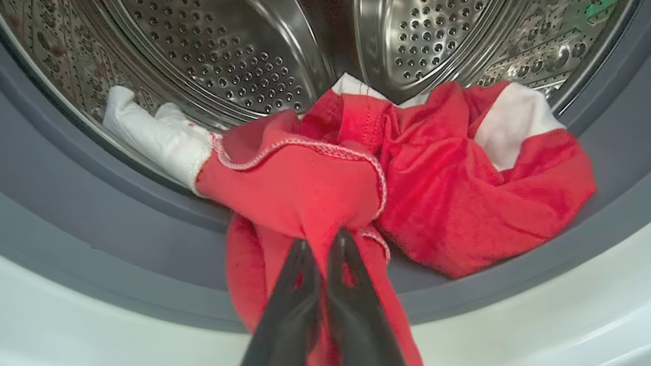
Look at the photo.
Say the depth of the clothes at (458, 190). [centimetres]
=> 16.1 centimeters
Let me know the depth of the steel drum at (213, 37). [centimetres]
=> 44.0 centimeters
Depth reading at the grey gasket at (38, 197)? [centimetres]
=> 14.2 centimeters
Does the washing machine at (573, 357) sit beyond the 44 centimeters mark from the camera? Yes or no?
=> No
I'd like the distance from the camera to the surface at (28, 292). [centimetres]
=> 14.7 centimeters
